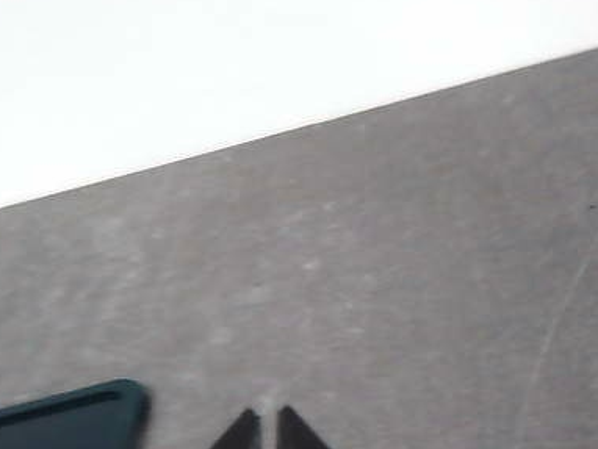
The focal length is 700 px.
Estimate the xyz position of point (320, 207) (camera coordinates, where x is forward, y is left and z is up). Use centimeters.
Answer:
(57.5, -1.7, 1.4)

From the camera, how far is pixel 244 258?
20.97 inches

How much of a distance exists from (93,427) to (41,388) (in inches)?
2.90

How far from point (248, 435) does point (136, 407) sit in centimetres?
31.3

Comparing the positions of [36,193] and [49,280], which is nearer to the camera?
[49,280]

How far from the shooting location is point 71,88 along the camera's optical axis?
0.711 metres

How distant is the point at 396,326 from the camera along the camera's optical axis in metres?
0.417

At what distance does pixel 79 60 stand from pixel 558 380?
544mm

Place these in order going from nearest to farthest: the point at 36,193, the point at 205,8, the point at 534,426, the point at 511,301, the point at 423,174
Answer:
1. the point at 534,426
2. the point at 511,301
3. the point at 423,174
4. the point at 205,8
5. the point at 36,193

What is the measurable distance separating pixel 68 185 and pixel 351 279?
1.370ft

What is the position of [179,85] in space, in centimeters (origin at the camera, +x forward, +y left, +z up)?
(71.1, 12.0, 14.0)

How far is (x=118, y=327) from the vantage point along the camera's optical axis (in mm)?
497

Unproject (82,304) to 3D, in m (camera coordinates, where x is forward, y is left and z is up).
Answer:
(0.541, 0.169, -0.062)

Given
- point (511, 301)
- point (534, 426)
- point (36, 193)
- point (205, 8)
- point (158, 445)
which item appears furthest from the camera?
point (36, 193)

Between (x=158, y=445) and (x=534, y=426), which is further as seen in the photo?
(x=158, y=445)

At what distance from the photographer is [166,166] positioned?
2.468ft

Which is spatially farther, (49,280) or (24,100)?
(24,100)

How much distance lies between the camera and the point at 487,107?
0.657m

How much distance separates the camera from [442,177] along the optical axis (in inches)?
22.13

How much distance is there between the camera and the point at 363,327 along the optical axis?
423 mm

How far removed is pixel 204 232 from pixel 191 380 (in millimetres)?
194

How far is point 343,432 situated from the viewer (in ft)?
1.158

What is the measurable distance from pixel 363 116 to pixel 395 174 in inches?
5.96
